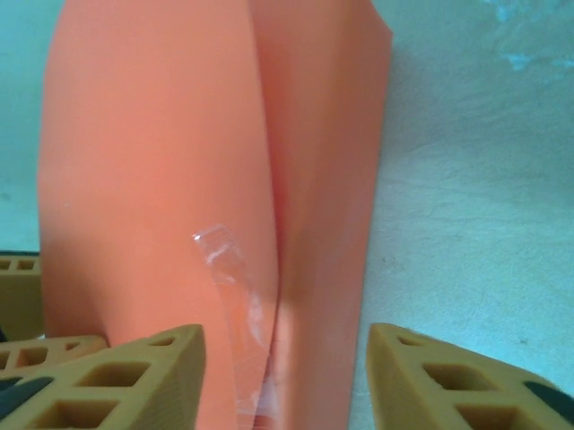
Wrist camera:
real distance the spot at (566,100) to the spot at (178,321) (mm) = 160
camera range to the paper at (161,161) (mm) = 123
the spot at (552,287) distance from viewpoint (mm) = 129
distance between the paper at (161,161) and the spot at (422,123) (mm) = 104
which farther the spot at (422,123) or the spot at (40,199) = spot at (40,199)
